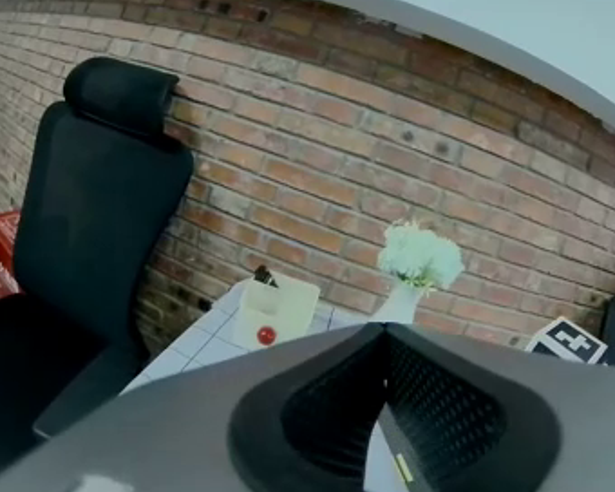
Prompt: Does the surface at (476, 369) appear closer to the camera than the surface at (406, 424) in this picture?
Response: Yes

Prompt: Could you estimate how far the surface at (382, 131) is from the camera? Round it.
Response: About 55 cm

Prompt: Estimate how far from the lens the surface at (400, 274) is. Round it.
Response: About 40 cm

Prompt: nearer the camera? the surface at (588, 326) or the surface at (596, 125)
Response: The surface at (596, 125)

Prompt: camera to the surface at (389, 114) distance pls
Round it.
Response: About 54 cm

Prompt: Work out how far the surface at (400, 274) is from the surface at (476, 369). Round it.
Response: About 34 cm

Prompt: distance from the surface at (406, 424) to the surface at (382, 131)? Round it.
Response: About 58 cm

